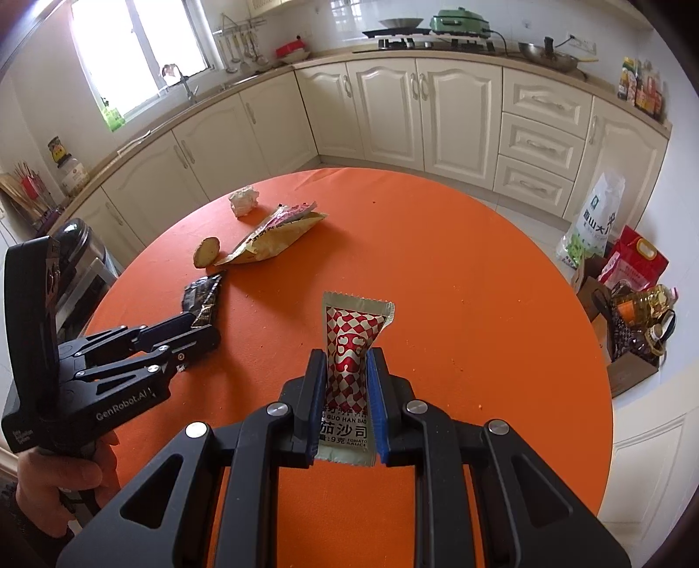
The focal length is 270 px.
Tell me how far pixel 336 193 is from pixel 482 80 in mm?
1029

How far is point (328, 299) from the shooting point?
136mm

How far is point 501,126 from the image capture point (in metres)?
0.837

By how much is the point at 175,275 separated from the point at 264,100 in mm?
1374

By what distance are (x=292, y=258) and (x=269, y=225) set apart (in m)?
0.034

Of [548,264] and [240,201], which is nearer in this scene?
[548,264]

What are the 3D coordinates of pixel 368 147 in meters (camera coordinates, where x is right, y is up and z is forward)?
(0.141, 0.805, 1.385)

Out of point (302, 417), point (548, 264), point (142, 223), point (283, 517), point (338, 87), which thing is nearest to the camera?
point (302, 417)

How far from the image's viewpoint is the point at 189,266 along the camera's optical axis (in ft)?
0.814

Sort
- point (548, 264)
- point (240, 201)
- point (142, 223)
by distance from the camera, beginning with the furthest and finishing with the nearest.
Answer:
point (142, 223) > point (240, 201) > point (548, 264)

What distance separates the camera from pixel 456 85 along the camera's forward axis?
2.668 ft

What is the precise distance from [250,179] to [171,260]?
1274mm

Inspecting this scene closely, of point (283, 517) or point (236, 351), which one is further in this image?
point (236, 351)

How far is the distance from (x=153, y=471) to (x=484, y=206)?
0.277 m

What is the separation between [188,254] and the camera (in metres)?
0.262

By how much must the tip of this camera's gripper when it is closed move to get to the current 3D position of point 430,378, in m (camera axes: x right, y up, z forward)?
(0.048, -0.015, 0.013)

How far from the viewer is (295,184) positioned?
0.296 metres

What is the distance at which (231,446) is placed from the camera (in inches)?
2.61

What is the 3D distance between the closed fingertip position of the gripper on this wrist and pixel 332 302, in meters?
0.031

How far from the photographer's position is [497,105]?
77.0 cm

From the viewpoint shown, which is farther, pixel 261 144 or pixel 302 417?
pixel 261 144

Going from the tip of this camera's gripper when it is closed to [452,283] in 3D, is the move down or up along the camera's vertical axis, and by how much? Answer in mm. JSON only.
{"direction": "up", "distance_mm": 40}

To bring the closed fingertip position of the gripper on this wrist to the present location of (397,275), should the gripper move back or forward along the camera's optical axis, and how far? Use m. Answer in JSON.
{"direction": "forward", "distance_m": 0.060}

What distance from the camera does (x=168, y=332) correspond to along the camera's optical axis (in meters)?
0.165

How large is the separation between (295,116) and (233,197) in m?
1.444

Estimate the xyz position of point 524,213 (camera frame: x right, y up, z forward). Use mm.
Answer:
(887, 364, 1068)

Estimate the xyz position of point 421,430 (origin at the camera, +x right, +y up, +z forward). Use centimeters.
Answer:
(2.4, -4.3, 7.2)
